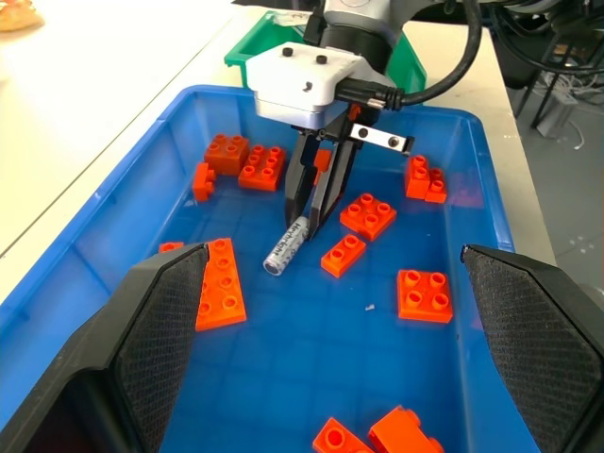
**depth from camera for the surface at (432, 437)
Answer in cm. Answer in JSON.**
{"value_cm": 17.8}

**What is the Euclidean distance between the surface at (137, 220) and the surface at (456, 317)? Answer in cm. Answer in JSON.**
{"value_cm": 20.7}

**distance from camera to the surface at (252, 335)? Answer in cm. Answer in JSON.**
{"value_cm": 21.6}

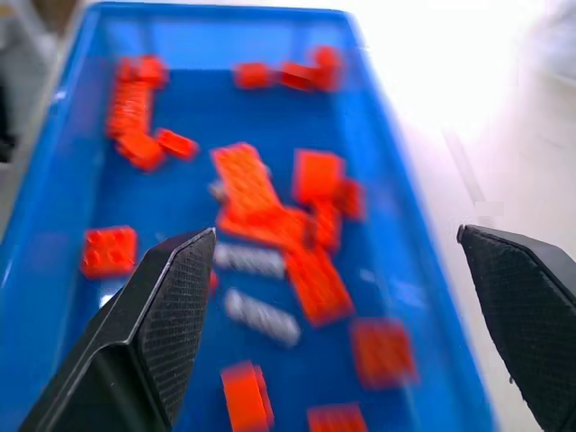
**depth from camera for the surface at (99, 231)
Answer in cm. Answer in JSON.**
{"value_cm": 22.0}

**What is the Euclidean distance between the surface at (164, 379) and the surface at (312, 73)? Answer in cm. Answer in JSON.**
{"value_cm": 29.8}

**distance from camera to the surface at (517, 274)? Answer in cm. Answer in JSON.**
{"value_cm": 7.5}

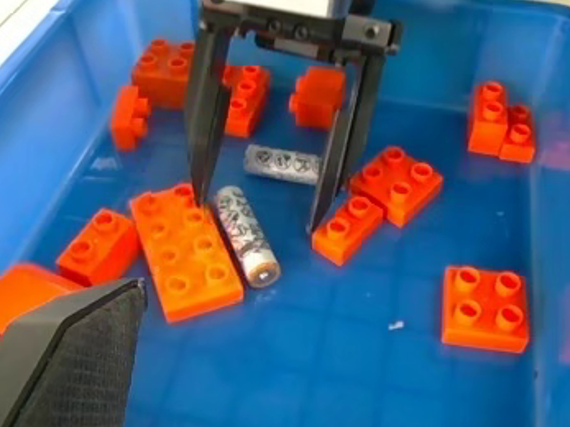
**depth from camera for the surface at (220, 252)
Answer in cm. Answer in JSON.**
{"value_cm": 25.1}

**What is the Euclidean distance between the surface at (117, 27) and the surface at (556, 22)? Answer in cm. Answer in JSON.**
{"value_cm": 20.4}

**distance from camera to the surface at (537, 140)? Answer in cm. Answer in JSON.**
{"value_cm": 28.9}

